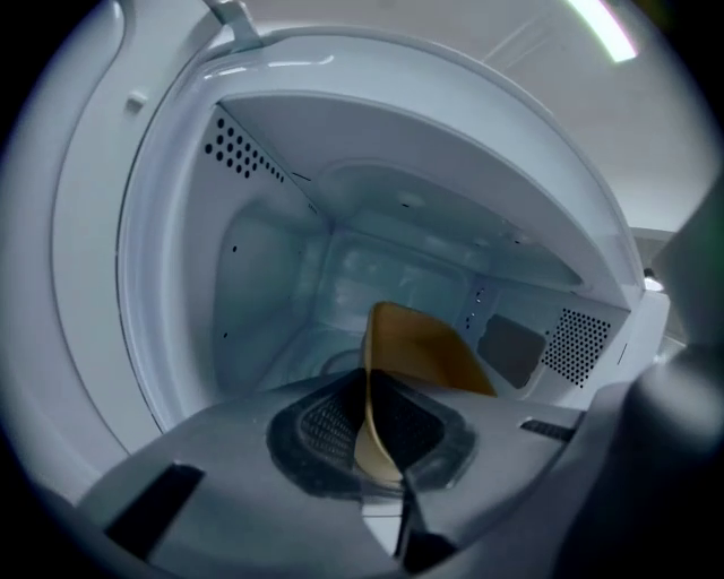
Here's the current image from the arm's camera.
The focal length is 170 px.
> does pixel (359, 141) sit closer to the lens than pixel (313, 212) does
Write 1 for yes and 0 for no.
1
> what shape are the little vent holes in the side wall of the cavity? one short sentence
The vent holes are round.
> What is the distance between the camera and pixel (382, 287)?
31.0cm
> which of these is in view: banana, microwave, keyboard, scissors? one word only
Microwave
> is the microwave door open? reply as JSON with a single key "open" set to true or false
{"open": true}
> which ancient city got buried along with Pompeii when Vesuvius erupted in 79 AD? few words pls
Herculaneum
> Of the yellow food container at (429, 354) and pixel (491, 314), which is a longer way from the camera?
pixel (491, 314)
